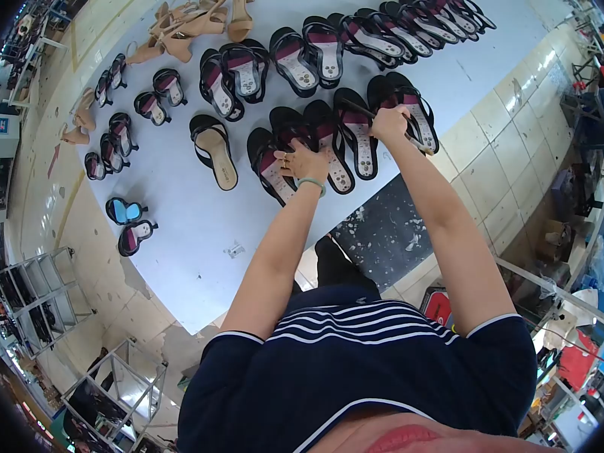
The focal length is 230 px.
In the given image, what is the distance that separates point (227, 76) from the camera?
45.7 cm

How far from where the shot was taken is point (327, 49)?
0.448 metres

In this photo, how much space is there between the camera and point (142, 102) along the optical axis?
0.544 meters

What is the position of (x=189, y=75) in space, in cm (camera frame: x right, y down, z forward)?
(-36.2, -46.6, 54.8)

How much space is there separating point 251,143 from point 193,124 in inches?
7.63

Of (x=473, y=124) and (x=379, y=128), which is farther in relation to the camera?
(x=473, y=124)

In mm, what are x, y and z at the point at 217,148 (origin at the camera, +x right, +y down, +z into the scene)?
(-224, -202, 555)

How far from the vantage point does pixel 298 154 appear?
1.613ft

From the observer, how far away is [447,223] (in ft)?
0.972

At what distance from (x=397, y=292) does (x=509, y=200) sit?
43.54 inches

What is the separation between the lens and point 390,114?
43.9 cm

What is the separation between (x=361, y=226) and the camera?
0.666m

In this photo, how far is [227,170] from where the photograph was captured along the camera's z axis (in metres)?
0.531

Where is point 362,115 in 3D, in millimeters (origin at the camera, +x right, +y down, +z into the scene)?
(158, -292, 548)

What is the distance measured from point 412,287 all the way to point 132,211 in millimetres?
1556

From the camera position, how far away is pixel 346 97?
1.775 ft

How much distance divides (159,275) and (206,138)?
0.485 meters

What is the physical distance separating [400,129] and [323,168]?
0.186 m

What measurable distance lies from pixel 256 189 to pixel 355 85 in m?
0.395

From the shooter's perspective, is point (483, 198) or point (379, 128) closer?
point (379, 128)
